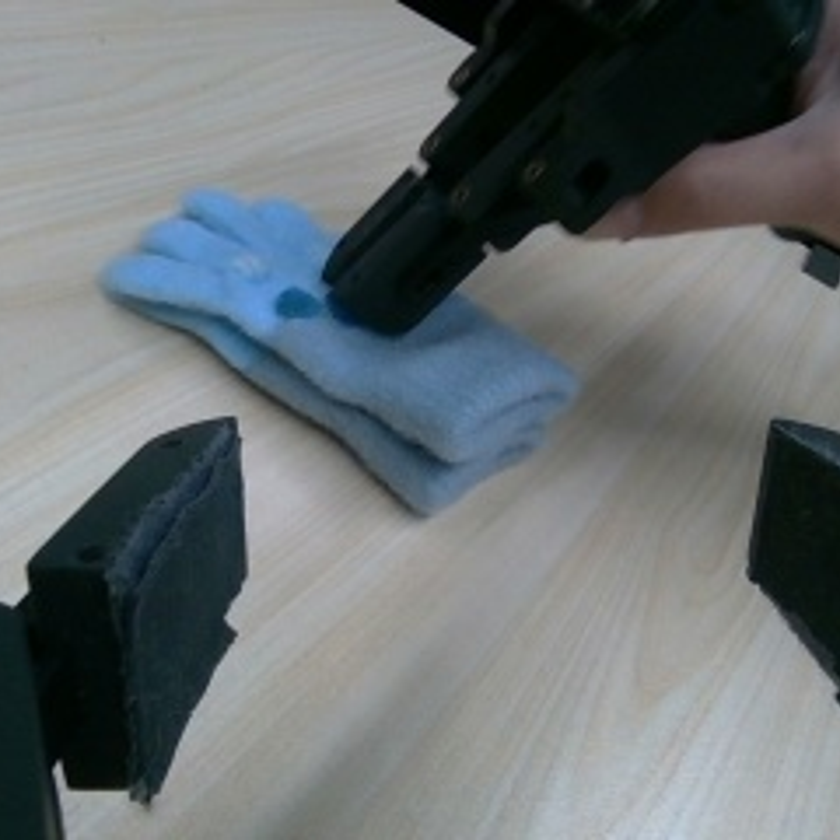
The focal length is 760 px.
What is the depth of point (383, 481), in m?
0.206
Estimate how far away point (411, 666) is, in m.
0.170
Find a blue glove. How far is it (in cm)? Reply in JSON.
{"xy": [442, 397], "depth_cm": 19.0}
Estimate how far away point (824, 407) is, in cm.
31.6
